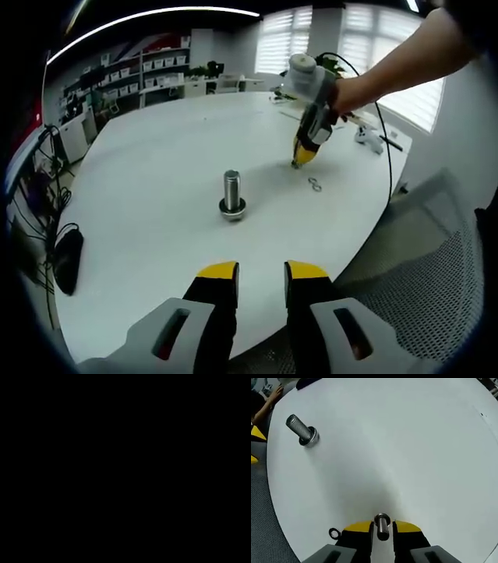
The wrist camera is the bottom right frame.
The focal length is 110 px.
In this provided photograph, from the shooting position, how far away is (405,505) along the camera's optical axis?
0.442 feet

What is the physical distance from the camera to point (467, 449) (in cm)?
14.8

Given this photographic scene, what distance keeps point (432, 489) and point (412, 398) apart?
0.185 meters

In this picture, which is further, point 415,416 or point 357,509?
point 415,416

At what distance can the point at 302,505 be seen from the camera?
14.1cm

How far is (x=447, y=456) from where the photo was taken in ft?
0.482

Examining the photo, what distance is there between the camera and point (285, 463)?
0.526 feet

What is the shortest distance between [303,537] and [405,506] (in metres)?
0.177

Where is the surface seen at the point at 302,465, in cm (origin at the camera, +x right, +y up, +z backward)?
(-12.3, 0.9, -15.6)

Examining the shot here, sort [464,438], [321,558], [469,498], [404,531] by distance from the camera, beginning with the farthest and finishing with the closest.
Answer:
1. [464,438]
2. [469,498]
3. [404,531]
4. [321,558]

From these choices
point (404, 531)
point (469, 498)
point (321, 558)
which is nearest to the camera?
point (321, 558)

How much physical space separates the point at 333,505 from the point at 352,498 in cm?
3.0

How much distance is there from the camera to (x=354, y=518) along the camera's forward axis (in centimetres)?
13.4

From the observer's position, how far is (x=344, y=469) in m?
0.150

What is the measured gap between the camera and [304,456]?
0.523ft

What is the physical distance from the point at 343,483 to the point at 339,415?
0.125m

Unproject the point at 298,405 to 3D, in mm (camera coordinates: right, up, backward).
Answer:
(-215, 184, -202)

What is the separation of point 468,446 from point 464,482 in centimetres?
7.9

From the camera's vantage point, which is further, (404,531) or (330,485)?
(330,485)

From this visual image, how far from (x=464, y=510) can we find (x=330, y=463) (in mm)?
233

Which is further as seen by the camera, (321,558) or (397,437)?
(397,437)

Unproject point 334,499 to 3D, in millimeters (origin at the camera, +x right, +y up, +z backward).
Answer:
(-57, -40, -141)

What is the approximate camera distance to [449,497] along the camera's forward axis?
13.2 centimetres
